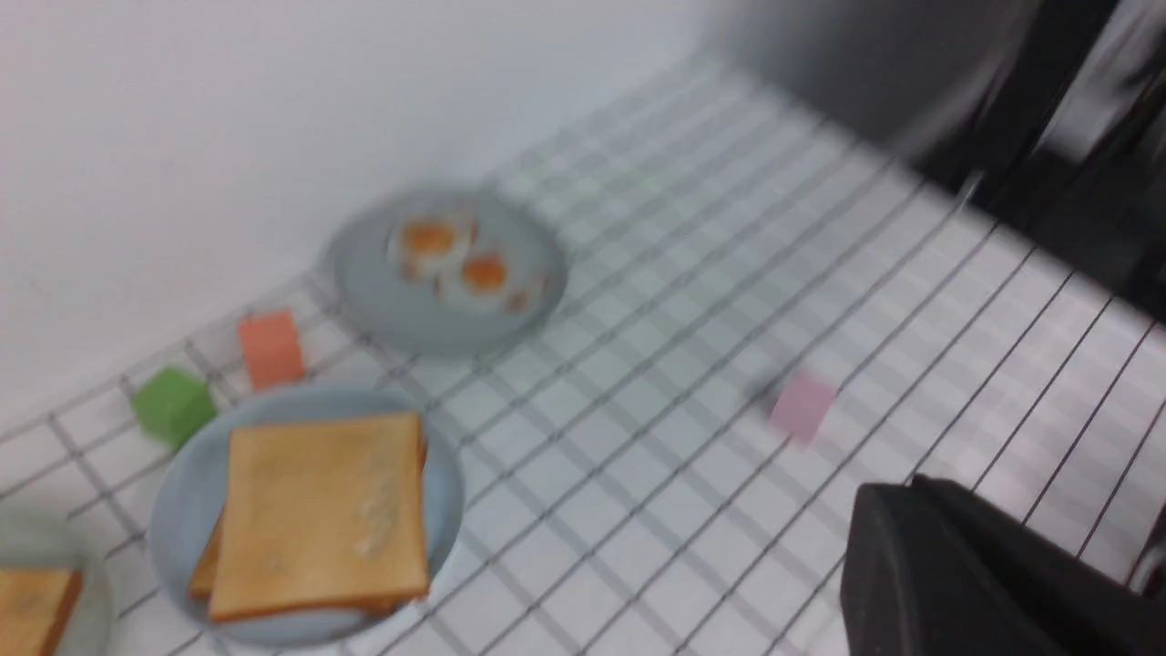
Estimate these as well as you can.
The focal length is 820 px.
the egg seen at <431, 240> breadth ... 0.071 metres
grip width for the toast seen at <322, 545> ... 0.107 metres
the pink block grip opening ... 0.035 metres
the pink block distance to camera ... 0.597 metres
the toast seen at <322, 545>–the egg seen at <431, 240> distance ... 0.296 metres
